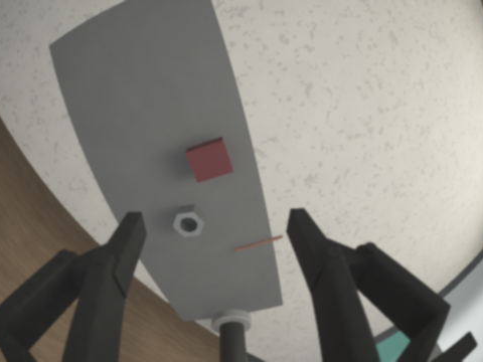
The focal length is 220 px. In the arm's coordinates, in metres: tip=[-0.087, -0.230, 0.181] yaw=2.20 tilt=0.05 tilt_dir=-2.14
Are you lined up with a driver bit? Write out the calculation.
Driver bit: pixel (258, 243)
Spot straight below the gripper: (217, 129)
Offset right in the image ≈ 0.061 m
Offset up in the image ≈ -0.172 m
Image right, in the arm's axes = (cos(yaw), sin(yaw)) = (cos(2.20), sin(2.20)) = (-0.589, 0.808)
Image up, in the arm's axes = (-sin(yaw), cos(yaw)) = (-0.808, -0.589)
Move = offset right · image right + offset up · image up = 0.061 · (-0.589, 0.808) + (-0.172) · (-0.808, -0.589) = (0.103, 0.151) m
New position = tip + move = (-0.087, -0.230) + (0.103, 0.151) = (0.016, -0.079) m
Distance to move = √(0.103² + 0.151²) = 0.183 m
Lined up (within 0.02 m)? 0.183 ≥ 0.02, so no
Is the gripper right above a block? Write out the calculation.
Block: pixel (209, 160)
Spot straight below the gripper: (217, 129)
Offset right in the image ≈ -0.009 m
Offset up in the image ≈ -0.032 m
Image right, in the arm's axes = (cos(yaw), sin(yaw)) = (cos(2.20), sin(2.20)) = (-0.589, 0.808)
Image up, in the arm's axes = (-sin(yaw), cos(yaw)) = (-0.808, -0.589)
Move = offset right · image right + offset up · image up = -0.009 · (-0.589, 0.808) + (-0.032) · (-0.808, -0.589) = (0.031, 0.012) m
New position = tip + move = (-0.087, -0.230) + (0.031, 0.012) = (-0.056, -0.218) m
Distance to move = √(0.031² + 0.012²) = 0.033 m
Lined up (within 0.02 m)? 0.033 ≥ 0.02, so no
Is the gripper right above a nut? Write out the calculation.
Nut: pixel (189, 227)
Spot straight below the gripper: (217, 129)
Offset right in the image ≈ -0.040 m
Offset up in the image ≈ -0.135 m
Image right, in the arm's axes = (cos(yaw), sin(yaw)) = (cos(2.20), sin(2.20)) = (-0.589, 0.808)
Image up, in the arm's axes = (-sin(yaw), cos(yaw)) = (-0.808, -0.589)
Move = offset right · image right + offset up · image up = -0.040 · (-0.589, 0.808) + (-0.135) · (-0.808, -0.589) = (0.133, 0.047) m
New position = tip + move = (-0.087, -0.230) + (0.133, 0.047) = (0.046, -0.183) m
Distance to move = √(0.133² + 0.047²) = 0.141 m
Lined up (within 0.02 m)? 0.141 ≥ 0.02, so no
